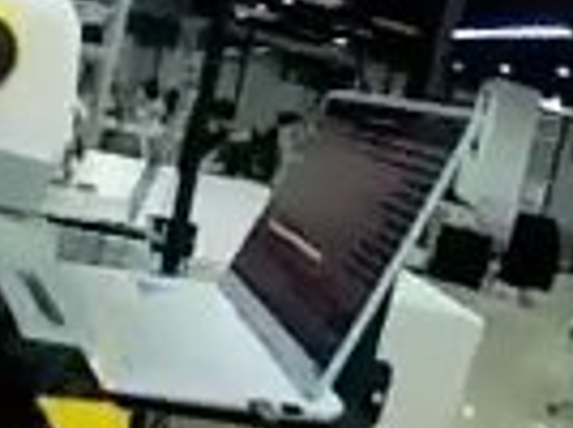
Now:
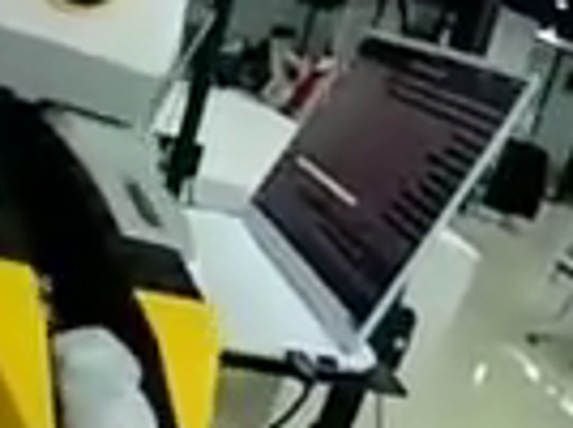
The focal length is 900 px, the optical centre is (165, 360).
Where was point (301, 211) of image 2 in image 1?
[273, 273]
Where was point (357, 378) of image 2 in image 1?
[327, 427]
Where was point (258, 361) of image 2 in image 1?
[224, 413]
